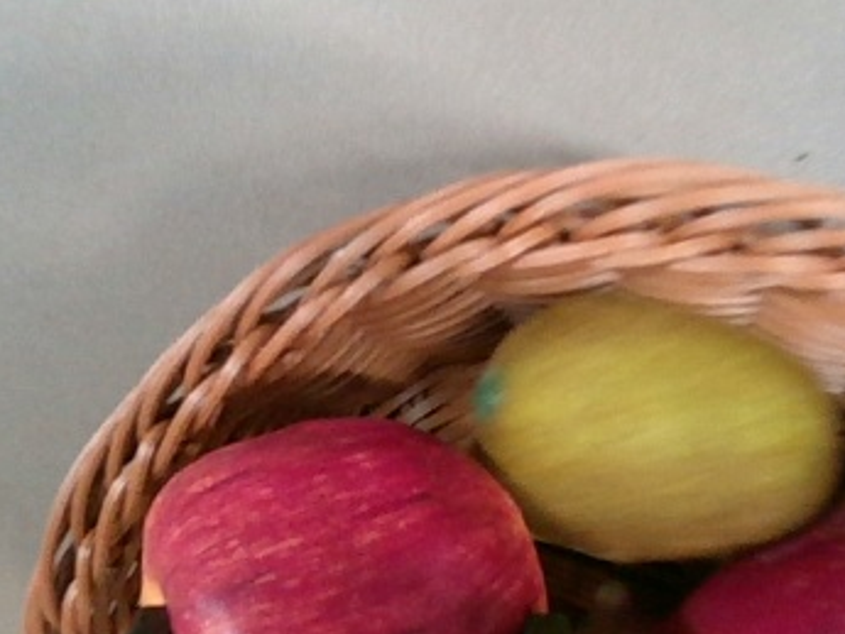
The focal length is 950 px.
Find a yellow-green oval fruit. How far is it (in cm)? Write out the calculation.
Position in the image: (647, 429)
Edges: (481, 382), (831, 493)
Span in the image = sqrt((831 - 481)^2 + (493 - 382)^2) = 367 px
True span: about 6.9 cm
Depth = focal length * true span / span in the image = 950 * 6.9 / 367 = 17.9 cm
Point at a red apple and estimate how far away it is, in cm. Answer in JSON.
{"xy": [349, 576], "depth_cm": 13.6}
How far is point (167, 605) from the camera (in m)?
0.142
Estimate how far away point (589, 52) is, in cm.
21.7
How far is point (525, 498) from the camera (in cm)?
17.1
